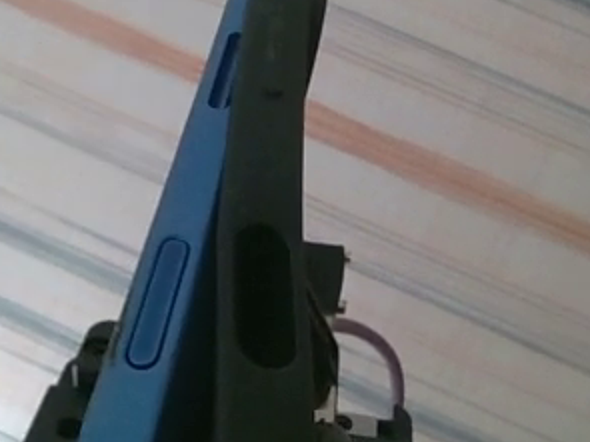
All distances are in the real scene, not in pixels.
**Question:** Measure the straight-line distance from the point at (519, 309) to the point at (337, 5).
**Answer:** My estimate is 351 mm.

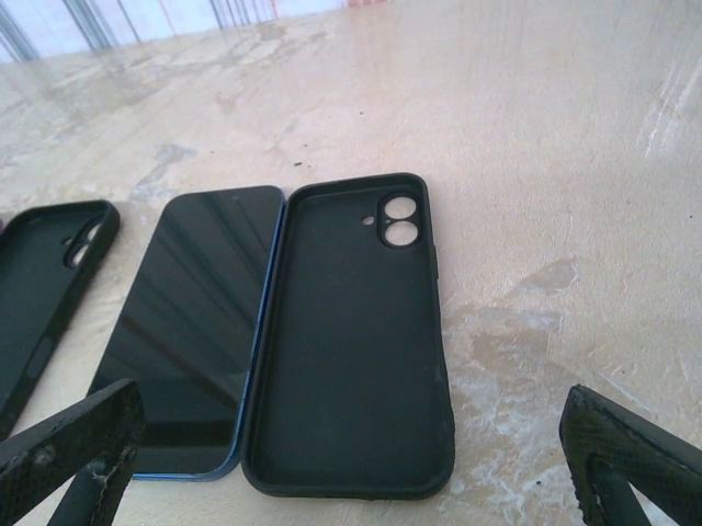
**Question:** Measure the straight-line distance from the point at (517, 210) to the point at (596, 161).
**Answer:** My estimate is 55 mm.

